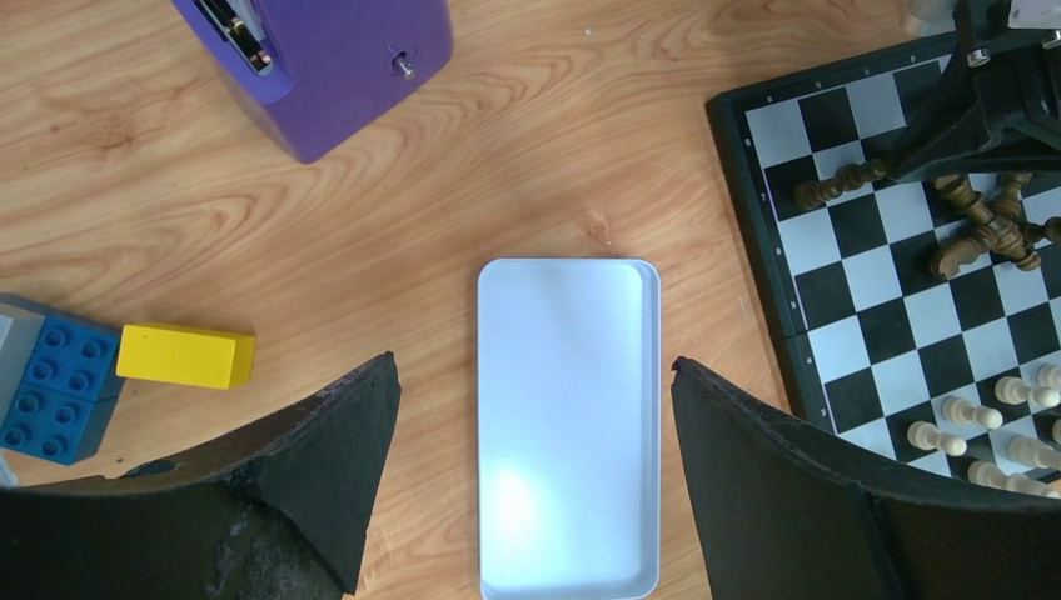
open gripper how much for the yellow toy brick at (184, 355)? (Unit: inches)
1 in.

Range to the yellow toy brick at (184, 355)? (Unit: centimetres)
25 cm.

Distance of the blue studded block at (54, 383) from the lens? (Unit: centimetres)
25 cm.

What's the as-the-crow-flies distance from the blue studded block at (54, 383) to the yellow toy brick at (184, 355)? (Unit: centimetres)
6 cm.

